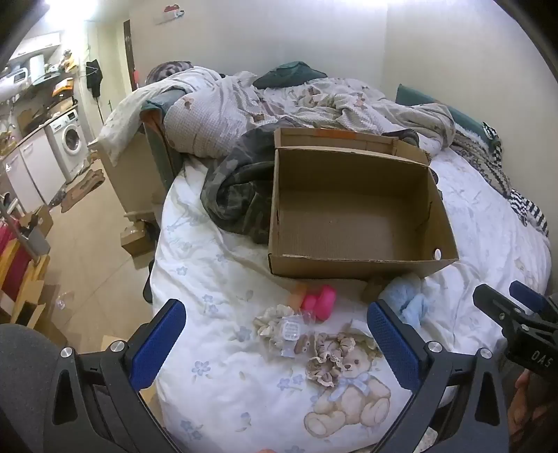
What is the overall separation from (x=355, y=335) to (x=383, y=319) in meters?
0.206

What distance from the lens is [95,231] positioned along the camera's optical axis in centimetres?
106.9

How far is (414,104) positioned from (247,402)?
69.00 inches

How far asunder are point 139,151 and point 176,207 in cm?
45.1

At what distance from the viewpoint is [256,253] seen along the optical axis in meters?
0.357

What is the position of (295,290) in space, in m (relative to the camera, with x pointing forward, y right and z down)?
(0.297, 0.026, 0.076)

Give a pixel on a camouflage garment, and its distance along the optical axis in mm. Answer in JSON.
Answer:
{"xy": [237, 194], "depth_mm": 387}

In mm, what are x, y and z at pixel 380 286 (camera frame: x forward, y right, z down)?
(278, 149, 72)

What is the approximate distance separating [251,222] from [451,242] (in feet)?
1.115

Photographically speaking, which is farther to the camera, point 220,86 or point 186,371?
point 220,86

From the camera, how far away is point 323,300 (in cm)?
26.3

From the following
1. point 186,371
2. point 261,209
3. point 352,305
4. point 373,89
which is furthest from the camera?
point 373,89

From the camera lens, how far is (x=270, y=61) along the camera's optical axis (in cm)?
125.6

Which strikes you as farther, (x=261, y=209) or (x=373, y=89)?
(x=373, y=89)

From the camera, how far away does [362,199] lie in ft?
1.317

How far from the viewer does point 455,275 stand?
0.313 m

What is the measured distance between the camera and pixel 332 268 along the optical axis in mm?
272

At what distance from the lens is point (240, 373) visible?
22.4 centimetres
